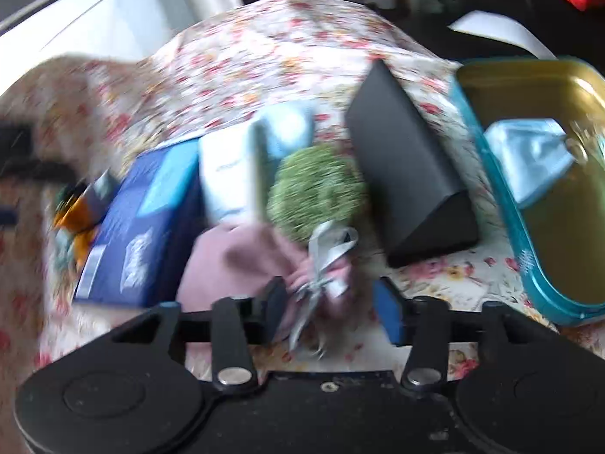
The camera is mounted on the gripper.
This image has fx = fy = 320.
**If every pixel's x is replaced by image width minus x, does the green pompom then sit to the right or left of the blue face mask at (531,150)?**
right

**From the camera's view, the space between the blue face mask and the green pompom lies on which side of the blue face mask, right or left?**
left

